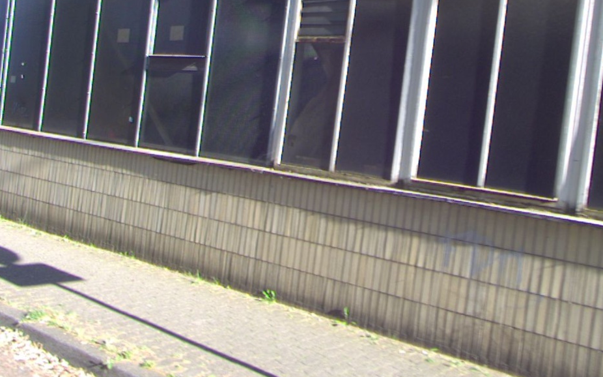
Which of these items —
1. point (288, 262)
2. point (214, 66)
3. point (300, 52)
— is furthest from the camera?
point (214, 66)

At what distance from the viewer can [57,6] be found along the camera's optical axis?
27.4 feet

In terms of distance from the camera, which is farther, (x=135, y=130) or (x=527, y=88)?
(x=527, y=88)

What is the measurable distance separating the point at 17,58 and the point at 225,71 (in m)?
3.85

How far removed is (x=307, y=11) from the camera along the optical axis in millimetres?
5802

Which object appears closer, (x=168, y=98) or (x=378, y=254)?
(x=378, y=254)

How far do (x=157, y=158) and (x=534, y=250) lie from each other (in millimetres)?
4040

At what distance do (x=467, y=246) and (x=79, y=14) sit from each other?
222 inches

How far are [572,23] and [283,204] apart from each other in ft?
9.13

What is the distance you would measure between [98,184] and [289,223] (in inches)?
110

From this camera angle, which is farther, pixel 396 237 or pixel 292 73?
pixel 292 73

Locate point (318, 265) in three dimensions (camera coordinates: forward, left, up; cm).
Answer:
(553, -16, -63)

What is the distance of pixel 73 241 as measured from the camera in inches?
302

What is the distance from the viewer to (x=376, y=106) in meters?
7.30

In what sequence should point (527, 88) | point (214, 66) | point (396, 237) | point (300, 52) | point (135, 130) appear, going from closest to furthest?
point (396, 237)
point (300, 52)
point (214, 66)
point (135, 130)
point (527, 88)

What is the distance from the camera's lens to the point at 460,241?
4.73 meters

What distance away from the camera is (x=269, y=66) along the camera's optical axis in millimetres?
6073

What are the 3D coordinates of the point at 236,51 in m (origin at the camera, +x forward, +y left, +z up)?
(6.33, 0.63, 1.29)

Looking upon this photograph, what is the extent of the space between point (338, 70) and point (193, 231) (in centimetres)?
216

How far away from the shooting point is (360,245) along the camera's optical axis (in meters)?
5.27

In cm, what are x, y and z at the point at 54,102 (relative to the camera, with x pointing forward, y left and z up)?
(829, 309, 105)

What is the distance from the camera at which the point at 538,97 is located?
1022 cm

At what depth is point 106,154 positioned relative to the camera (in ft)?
24.2
